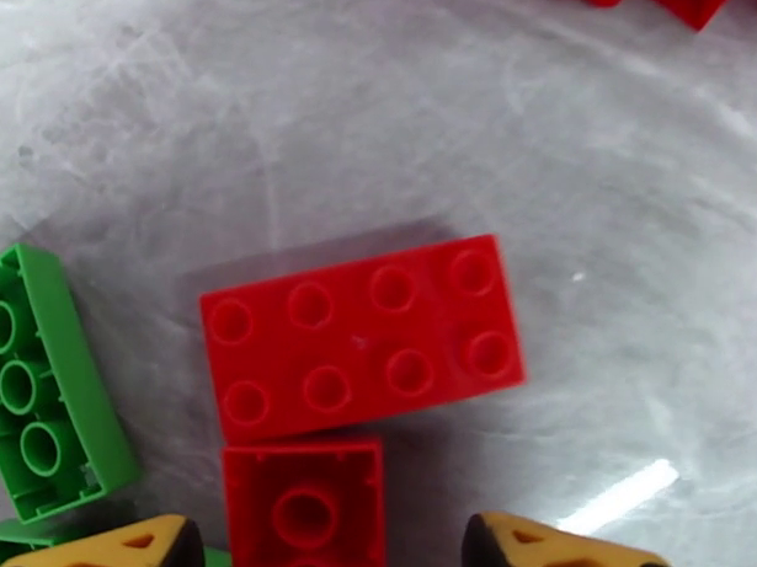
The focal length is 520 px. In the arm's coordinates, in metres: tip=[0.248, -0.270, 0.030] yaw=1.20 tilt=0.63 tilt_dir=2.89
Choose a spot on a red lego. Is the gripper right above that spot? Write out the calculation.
Red lego: pixel (364, 340)
Going straight down, the gripper lands at: (348, 532)
Gap right in the picture: about 0.004 m
Gap up in the picture: about 0.038 m
Picture right, in the arm's axes = (cos(yaw), sin(yaw)) = (cos(1.20), sin(1.20)) = (0.362, 0.932)
Picture up, in the arm's axes = (-sin(yaw), cos(yaw)) = (-0.932, 0.362)
Move = gap right * picture right + gap up * picture up = 0.004 * (0.362, 0.932) + 0.038 * (-0.932, 0.362) = (-0.034, 0.017) m
New position = tip + move = (0.248, -0.270) + (-0.034, 0.017) = (0.214, -0.253) m
Length of the move = sqrt((-0.034)^2 + 0.017^2) = 0.038 m
Lined up (within 0.02 m)? 0.038 >= 0.02, so no
